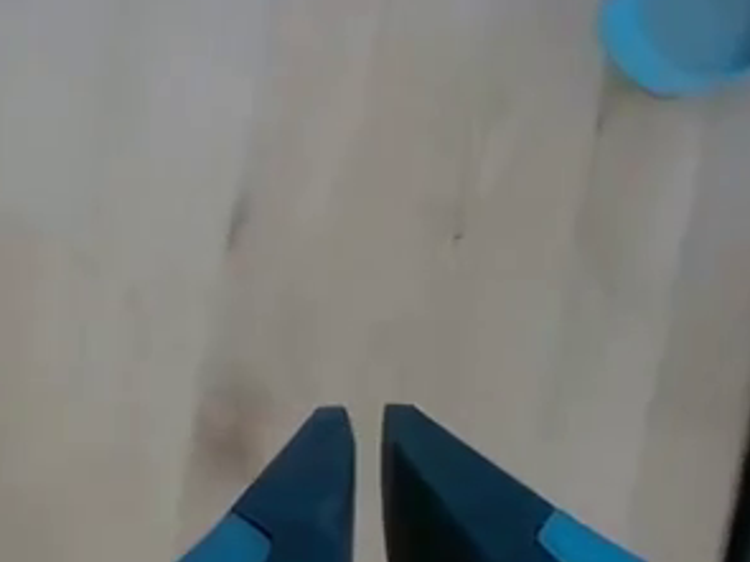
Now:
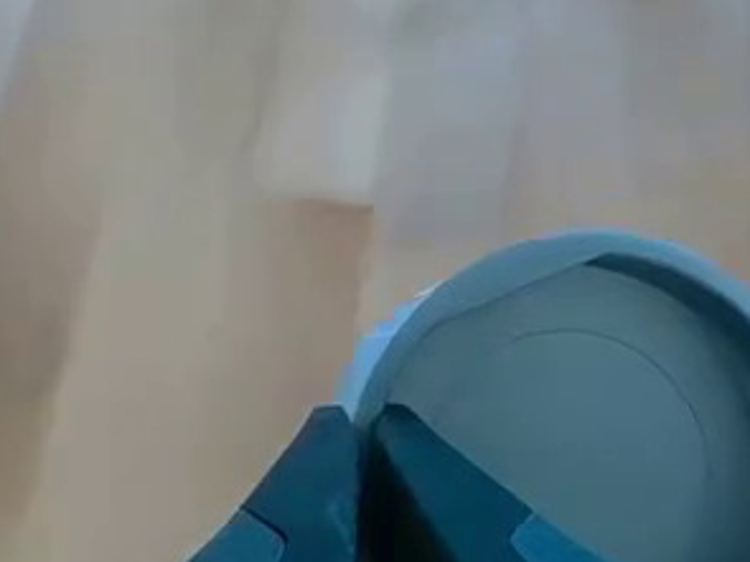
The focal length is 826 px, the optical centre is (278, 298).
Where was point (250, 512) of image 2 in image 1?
on the gripper
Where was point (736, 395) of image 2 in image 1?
out of view
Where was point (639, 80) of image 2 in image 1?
out of view
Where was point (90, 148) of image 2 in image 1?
out of view
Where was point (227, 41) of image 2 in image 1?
out of view
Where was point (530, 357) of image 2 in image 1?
out of view
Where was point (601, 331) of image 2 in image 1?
out of view
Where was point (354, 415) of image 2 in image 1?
on the gripper
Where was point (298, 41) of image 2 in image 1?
out of view
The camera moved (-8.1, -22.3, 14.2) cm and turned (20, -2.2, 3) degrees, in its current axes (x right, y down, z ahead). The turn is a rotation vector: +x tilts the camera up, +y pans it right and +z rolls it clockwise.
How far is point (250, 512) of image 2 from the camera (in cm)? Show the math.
Same point in image 1: it moves with the camera, so can't triangulate
Depth by eye ~ 7.3 cm
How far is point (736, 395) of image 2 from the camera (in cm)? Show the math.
Same point in image 1: out of view, so can't triangulate
Depth by eye ~ 12.3 cm
